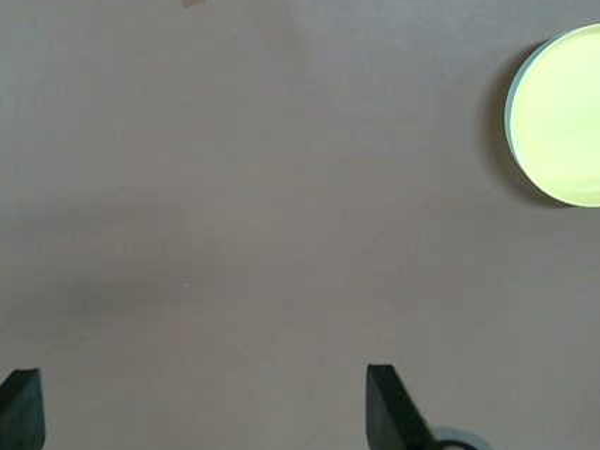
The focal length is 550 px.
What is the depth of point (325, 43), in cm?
57.3
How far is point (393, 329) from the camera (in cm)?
62.2
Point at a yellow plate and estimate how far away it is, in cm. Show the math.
Location: (596, 114)
Endpoints: (597, 24), (597, 206)
Size in pixels = 206 - 24 = 182 px
Real size ~ 19.2 cm
Distance from the camera = focal length * real size / size in pixels = 550 * 19.2 / 182 = 58.0 cm
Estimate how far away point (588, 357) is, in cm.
62.5
